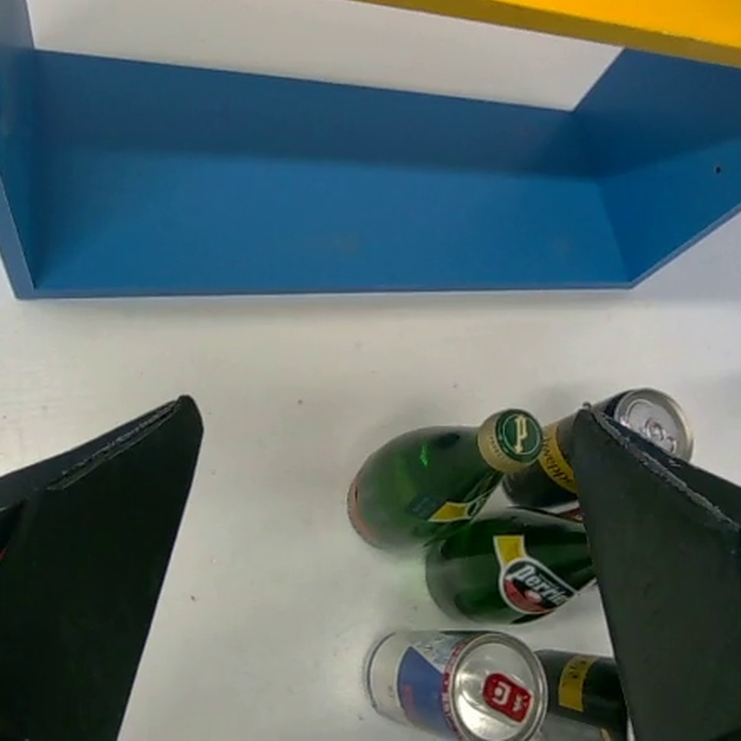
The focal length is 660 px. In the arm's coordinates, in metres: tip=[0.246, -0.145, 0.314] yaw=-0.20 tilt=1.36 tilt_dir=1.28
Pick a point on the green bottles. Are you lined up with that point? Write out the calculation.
Green bottles: pixel (421, 481)
Spot straight below the gripper: (216, 572)
Gap right in the image ≈ 0.086 m
Gap up in the image ≈ 0.038 m
Image right, in the arm's axes = (cos(yaw), sin(yaw)) = (cos(-0.20), sin(-0.20)) = (0.980, -0.199)
Image up, in the arm's axes = (-sin(yaw), cos(yaw)) = (0.199, 0.980)
Move = gap right × image right + gap up × image up = 0.086 × (0.980, -0.199) + 0.038 × (0.199, 0.980) = (0.092, 0.020) m
New position = tip + move = (0.246, -0.145) + (0.092, 0.020) = (0.338, -0.125) m
Distance to move = √(0.092² + 0.020²) = 0.094 m
Lined up (within 0.02 m)? 0.094 ≥ 0.02, so no
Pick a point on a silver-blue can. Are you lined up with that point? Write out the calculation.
Silver-blue can: pixel (456, 683)
Spot straight below the gripper: (216, 572)
Gap right in the image ≈ 0.099 m
Gap up in the image ≈ -0.057 m
Image right, in the arm's axes = (cos(yaw), sin(yaw)) = (cos(-0.20), sin(-0.20)) = (0.980, -0.199)
Image up, in the arm's axes = (-sin(yaw), cos(yaw)) = (0.199, 0.980)
Move = gap right × image right + gap up × image up = 0.099 × (0.980, -0.199) + (-0.057) × (0.199, 0.980) = (0.086, -0.076) m
New position = tip + move = (0.246, -0.145) + (0.086, -0.076) = (0.332, -0.221) m
Distance to move = √(0.086² + (-0.076)²) = 0.115 m
Lined up (within 0.02 m)? 0.115 ≥ 0.02, so no
